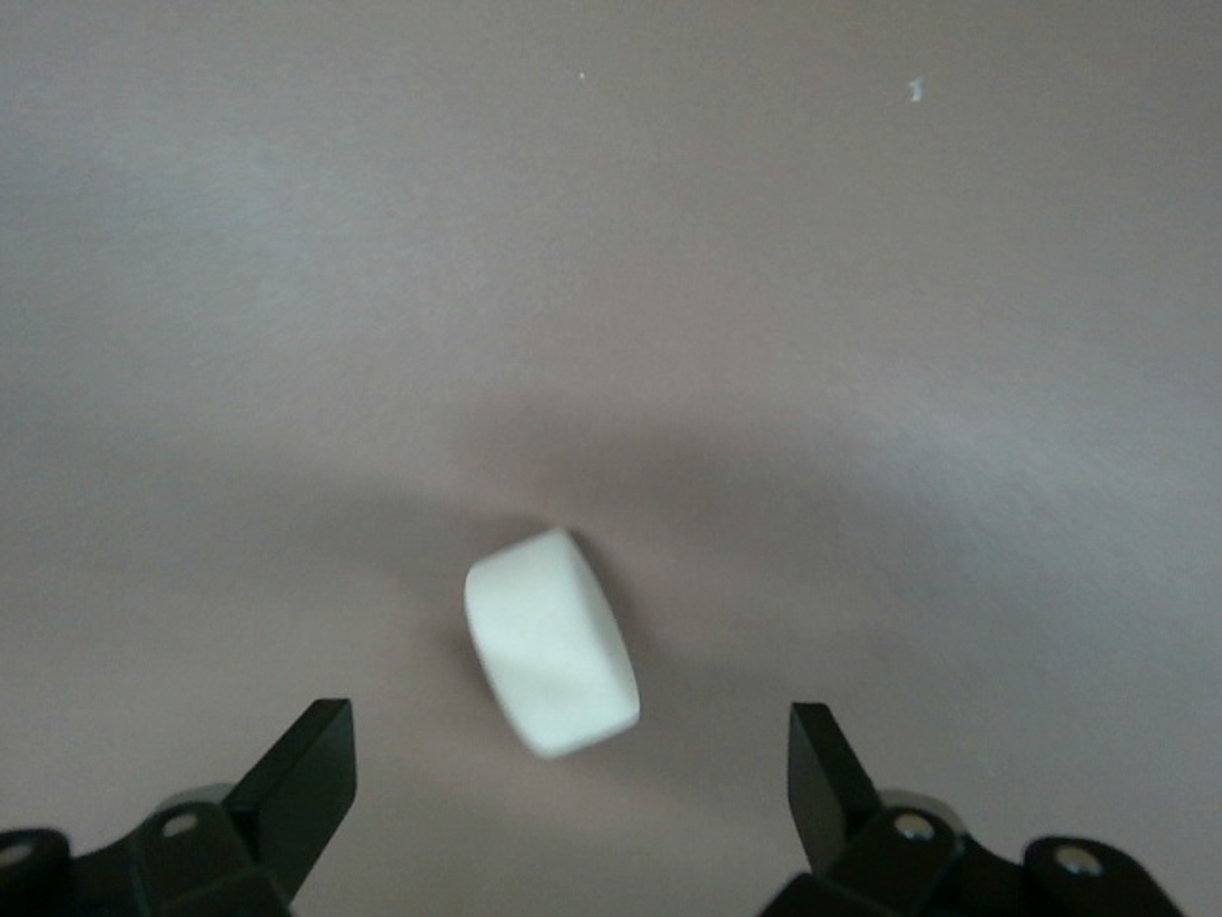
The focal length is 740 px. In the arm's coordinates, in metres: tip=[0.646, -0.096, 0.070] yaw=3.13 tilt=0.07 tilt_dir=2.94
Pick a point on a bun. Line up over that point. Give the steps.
Bun: pixel (552, 640)
Where the gripper would land: (570, 672)
Offset right in the image ~ -0.005 m
Offset up in the image ~ 0.009 m
Image right, in the arm's axes = (cos(yaw), sin(yaw)) = (cos(3.13), sin(3.13)) = (-1.000, 0.012)
Image up, in the arm's axes = (-sin(yaw), cos(yaw)) = (-0.012, -1.000)
Move = offset right * image right + offset up * image up = -0.005 * (-1.000, 0.012) + 0.009 * (-0.012, -1.000) = (0.005, -0.009) m
Goal = tip + move = (0.646, -0.096) + (0.005, -0.009) = (0.651, -0.105) m
Distance to move = sqrt(0.005**2 + (-0.009)**2) = 0.010 m
Lined up to begin with (within 0.02 m)? 0.010 < 0.02, so yes
